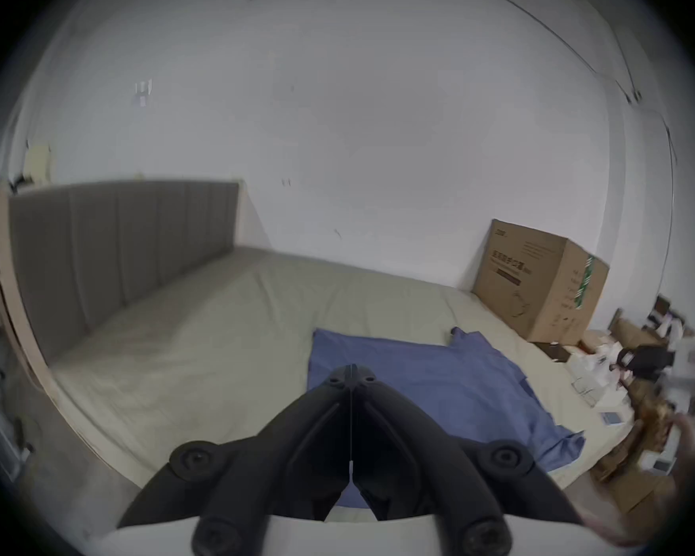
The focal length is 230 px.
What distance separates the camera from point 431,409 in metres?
0.414

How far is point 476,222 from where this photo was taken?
121.4 cm

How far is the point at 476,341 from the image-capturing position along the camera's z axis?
0.703 m

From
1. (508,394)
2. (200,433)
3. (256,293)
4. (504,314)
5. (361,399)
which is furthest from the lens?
(504,314)

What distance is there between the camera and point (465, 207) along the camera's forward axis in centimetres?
118.6

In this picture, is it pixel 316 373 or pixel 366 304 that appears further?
pixel 366 304

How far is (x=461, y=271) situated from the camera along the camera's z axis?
1320mm

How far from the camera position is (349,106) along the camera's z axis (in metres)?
1.004

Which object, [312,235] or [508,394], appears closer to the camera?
[508,394]

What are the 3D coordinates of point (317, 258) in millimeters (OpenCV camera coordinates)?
(-178, -111, 1309)

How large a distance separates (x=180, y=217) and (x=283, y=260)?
0.590m

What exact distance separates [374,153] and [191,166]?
1136mm

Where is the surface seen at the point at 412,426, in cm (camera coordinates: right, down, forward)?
(2.1, 4.9, 6.2)

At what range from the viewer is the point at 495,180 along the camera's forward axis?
1115 millimetres

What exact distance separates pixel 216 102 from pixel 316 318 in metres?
1.427

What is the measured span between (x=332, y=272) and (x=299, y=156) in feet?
2.195

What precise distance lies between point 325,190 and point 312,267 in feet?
1.413

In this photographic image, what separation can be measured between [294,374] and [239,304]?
0.338 metres

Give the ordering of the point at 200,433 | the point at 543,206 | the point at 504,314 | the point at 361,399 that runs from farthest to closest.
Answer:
the point at 543,206
the point at 504,314
the point at 200,433
the point at 361,399

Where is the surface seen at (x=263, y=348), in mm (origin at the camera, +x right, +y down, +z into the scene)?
(-203, 171, 505)

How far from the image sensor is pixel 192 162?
1.081m

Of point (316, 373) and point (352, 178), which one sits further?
point (352, 178)

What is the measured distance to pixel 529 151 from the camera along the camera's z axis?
3.345ft
